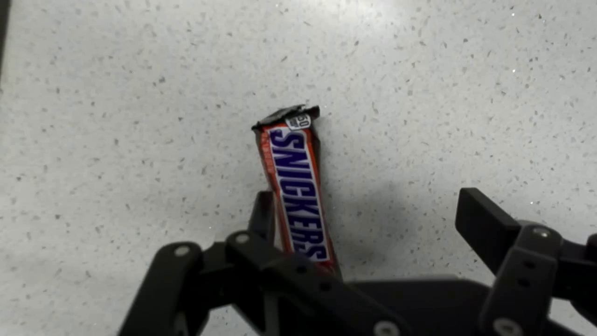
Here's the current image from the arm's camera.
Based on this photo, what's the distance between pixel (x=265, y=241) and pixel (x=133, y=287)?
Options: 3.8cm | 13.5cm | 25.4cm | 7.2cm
13.5cm
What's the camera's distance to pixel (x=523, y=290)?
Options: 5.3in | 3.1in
3.1in
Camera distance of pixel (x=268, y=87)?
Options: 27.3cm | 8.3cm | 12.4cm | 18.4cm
18.4cm
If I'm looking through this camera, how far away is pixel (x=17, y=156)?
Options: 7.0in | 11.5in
7.0in
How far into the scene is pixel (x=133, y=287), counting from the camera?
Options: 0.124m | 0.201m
0.201m
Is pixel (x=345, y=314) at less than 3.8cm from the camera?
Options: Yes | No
No
